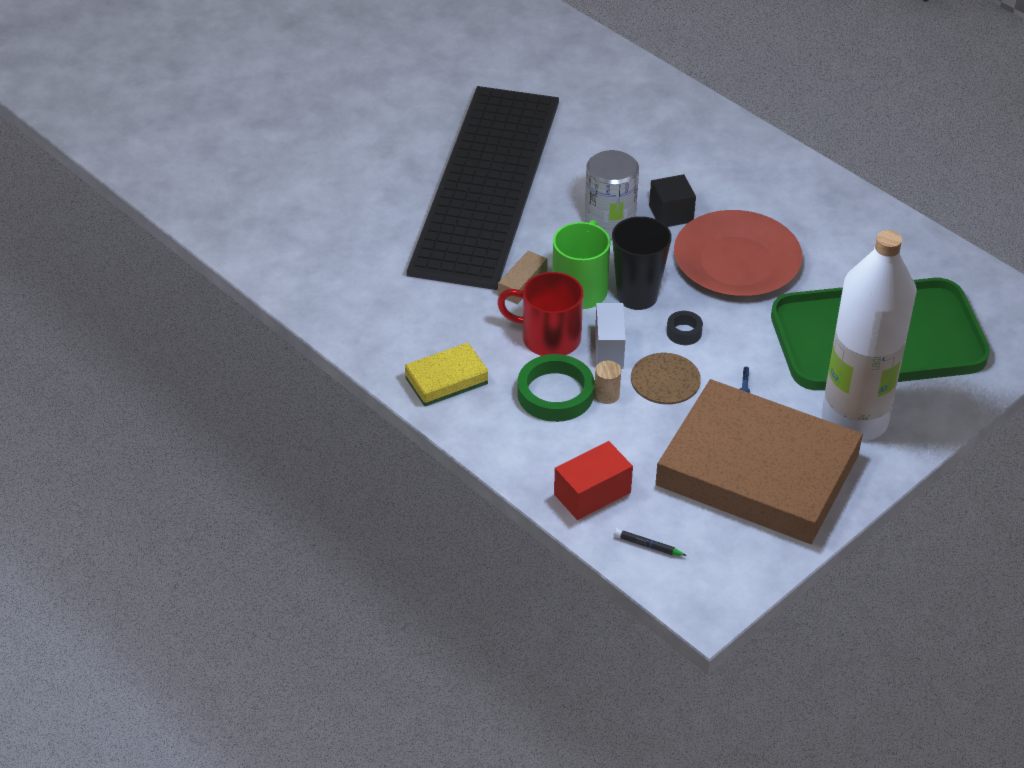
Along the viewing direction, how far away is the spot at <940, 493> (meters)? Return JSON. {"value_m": 3.40}
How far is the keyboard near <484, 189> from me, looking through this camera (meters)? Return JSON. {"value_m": 2.86}
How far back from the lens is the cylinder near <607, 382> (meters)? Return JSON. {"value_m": 2.55}
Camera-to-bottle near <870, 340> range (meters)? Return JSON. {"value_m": 2.41}
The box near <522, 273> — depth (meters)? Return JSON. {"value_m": 2.72}
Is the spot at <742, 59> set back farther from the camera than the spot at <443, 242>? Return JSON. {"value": true}
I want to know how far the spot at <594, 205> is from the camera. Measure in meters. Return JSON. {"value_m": 2.77}
